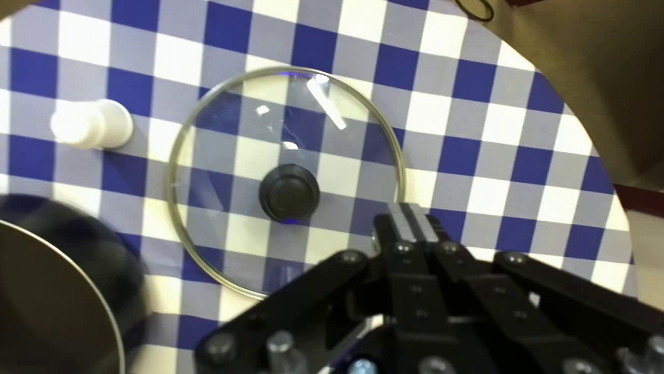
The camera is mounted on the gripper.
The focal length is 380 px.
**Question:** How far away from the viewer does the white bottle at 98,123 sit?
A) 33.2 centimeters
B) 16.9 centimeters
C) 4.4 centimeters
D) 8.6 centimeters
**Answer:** A)

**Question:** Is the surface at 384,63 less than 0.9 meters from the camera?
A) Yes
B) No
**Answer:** A)

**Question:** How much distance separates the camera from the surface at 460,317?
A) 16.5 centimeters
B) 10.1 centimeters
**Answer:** B)

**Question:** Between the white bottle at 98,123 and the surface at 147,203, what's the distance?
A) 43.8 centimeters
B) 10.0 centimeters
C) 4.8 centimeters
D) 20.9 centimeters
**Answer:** B)

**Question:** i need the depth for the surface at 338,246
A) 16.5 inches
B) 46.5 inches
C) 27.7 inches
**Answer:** A)

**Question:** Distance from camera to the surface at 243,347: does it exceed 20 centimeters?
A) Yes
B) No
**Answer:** B)

